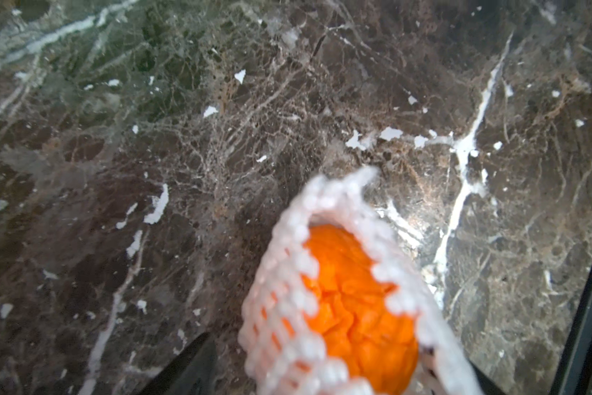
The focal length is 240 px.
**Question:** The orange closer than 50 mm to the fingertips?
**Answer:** yes

